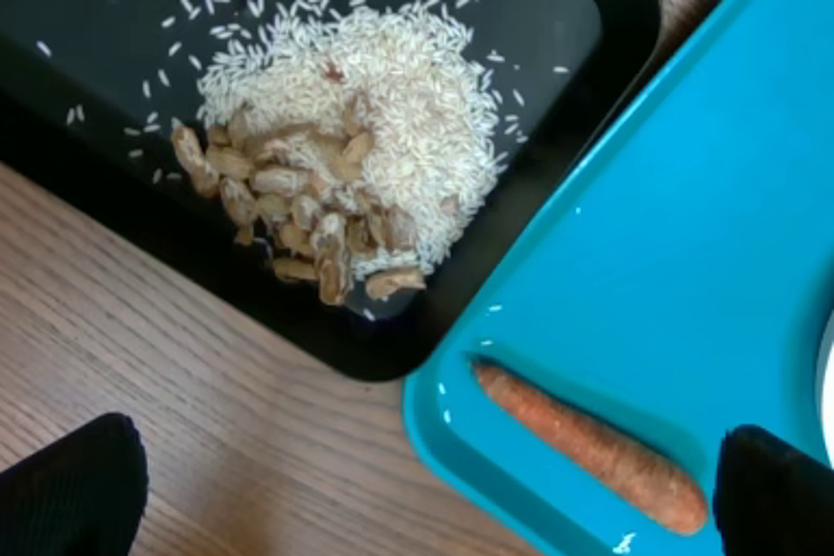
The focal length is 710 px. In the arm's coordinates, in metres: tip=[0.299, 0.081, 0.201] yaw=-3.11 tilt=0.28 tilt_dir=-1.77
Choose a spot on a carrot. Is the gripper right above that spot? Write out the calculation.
Carrot: pixel (590, 444)
Going straight down, the gripper lands at: (400, 200)
Gap right in the image ~ 0.083 m
Gap up in the image ~ -0.108 m
Image right, in the arm's axes = (cos(yaw), sin(yaw)) = (cos(-3.11), sin(-3.11)) = (-1.000, -0.032)
Image up, in the arm's axes = (-sin(yaw), cos(yaw)) = (0.032, -1.000)
Move = gap right * image right + gap up * image up = 0.083 * (-1.000, -0.032) + (-0.108) * (0.032, -1.000) = (-0.086, 0.105) m
Goal = tip + move = (0.299, 0.081) + (-0.086, 0.105) = (0.213, 0.186) m
Distance to move = sqrt((-0.086)**2 + 0.105**2) = 0.136 m
Lined up (within 0.02 m)? 0.136 >= 0.02, so no
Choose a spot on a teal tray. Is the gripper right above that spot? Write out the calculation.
Teal tray: pixel (715, 184)
Going straight down, the gripper lands at: (400, 200)
Gap right in the image ~ 0.137 m
Gap up in the image ~ 0.004 m
Image right, in the arm's axes = (cos(yaw), sin(yaw)) = (cos(-3.11), sin(-3.11)) = (-1.000, -0.032)
Image up, in the arm's axes = (-sin(yaw), cos(yaw)) = (0.032, -1.000)
Move = gap right * image right + gap up * image up = 0.137 * (-1.000, -0.032) + 0.004 * (0.032, -1.000) = (-0.137, -0.008) m
Goal = tip + move = (0.299, 0.081) + (-0.137, -0.008) = (0.162, 0.073) m
Distance to move = sqrt((-0.137)**2 + (-0.008)**2) = 0.137 m
Lined up (within 0.02 m)? 0.137 >= 0.02, so no
